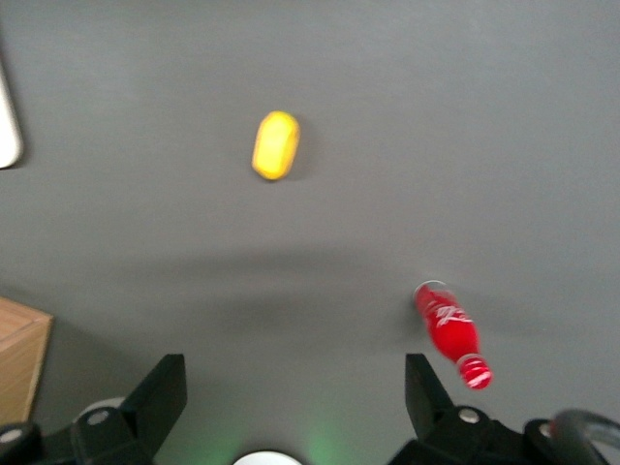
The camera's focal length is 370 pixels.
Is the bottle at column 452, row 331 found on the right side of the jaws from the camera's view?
yes
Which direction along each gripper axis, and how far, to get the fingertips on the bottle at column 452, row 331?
right: 157 millimeters, down: 83 millimeters, forward: 236 millimeters
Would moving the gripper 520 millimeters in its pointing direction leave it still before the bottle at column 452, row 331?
no
